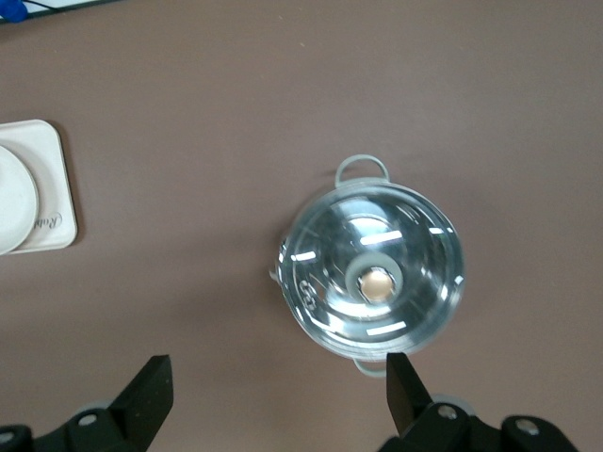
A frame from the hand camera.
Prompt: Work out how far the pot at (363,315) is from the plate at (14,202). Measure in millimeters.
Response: ~631 millimeters

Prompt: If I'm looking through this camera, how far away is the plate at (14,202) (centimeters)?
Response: ~63.6 centimeters

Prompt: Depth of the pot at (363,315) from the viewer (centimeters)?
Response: ~54.9 centimeters

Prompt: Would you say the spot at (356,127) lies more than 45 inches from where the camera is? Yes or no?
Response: no

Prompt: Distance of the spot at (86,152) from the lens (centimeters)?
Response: ~61.8 centimeters

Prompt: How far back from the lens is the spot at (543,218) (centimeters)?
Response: ~58.6 centimeters

